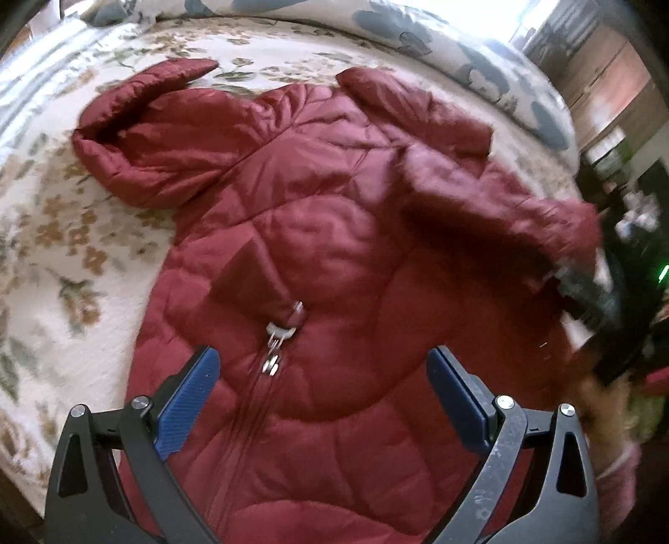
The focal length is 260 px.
closer one? the spot at pixel [468, 76] / the spot at pixel [338, 241]

The spot at pixel [338, 241].

Distance of the spot at pixel [384, 240] from camera < 0.4m? Reply YES or NO.

YES.

The spot at pixel [273, 121] — depth, in m?

Around 0.220m.

I'd like the distance from the camera to the spot at pixel [388, 366]. Give it in m.

Around 0.151m.

Estimate depth: the spot at pixel [314, 439]. Give it in m.

Around 0.121m.

I want to know how far the spot at pixel [243, 468] is from the camera. Give it in m.

Around 0.106m.

What's the as-the-crow-flies distance from the spot at pixel [243, 468] to the spot at pixel [273, 121], in m?

Around 0.280m.

